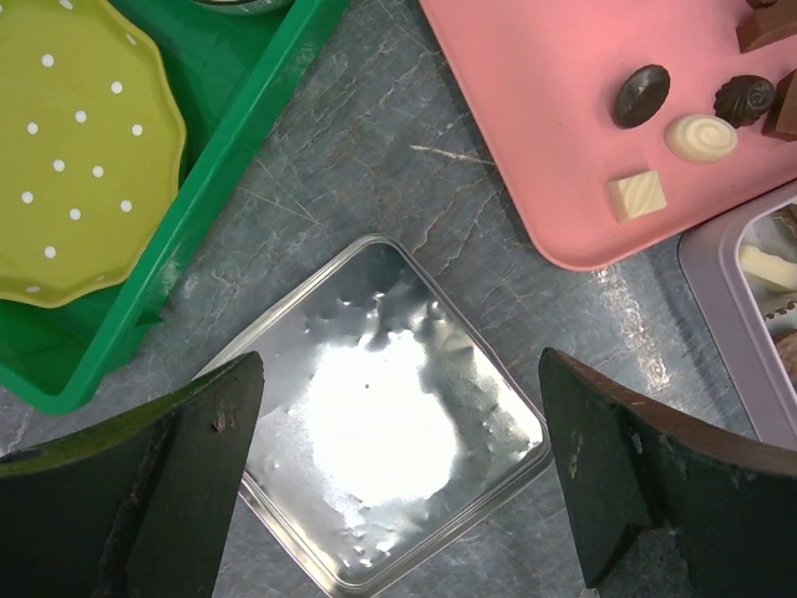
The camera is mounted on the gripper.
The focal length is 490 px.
Query: Versus the pink tray at (541, 67), is the green crate at (237, 69) further right or further left in the image?
Result: left
Query: In terms of the image's left and right, which way does the yellow dotted plate at (92, 130) go to reach the pink tray at (541, 67)?
Result: right
